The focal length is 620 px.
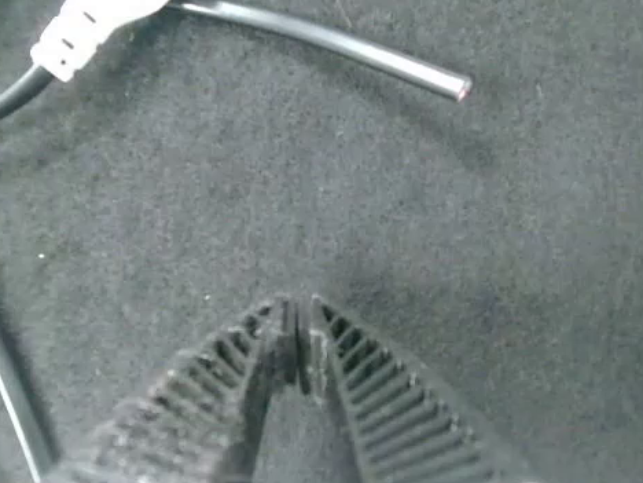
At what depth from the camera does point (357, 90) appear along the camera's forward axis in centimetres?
14.1

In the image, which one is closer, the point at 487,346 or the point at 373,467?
the point at 373,467

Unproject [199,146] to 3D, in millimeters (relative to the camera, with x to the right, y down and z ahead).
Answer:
(-28, -22, 143)

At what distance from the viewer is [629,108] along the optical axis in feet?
0.448

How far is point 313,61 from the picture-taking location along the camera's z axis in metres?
0.142

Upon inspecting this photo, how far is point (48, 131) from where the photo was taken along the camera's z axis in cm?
14.5

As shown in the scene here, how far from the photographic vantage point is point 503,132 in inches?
5.44

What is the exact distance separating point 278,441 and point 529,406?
55 millimetres

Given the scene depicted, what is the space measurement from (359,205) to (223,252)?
32mm

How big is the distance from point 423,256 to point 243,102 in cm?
5.4

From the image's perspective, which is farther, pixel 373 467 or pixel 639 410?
pixel 639 410

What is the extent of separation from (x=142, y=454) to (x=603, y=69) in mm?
121

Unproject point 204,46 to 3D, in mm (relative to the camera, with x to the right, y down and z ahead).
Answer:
(-27, -45, 144)

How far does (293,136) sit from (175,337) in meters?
0.052

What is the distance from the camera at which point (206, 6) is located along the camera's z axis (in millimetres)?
143

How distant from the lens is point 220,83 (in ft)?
0.469

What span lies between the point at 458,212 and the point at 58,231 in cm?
9.0

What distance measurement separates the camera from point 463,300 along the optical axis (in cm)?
13.7

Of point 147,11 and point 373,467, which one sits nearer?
point 373,467

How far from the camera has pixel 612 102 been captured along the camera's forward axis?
0.137m

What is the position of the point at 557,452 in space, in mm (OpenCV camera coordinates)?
(50, 45, 134)
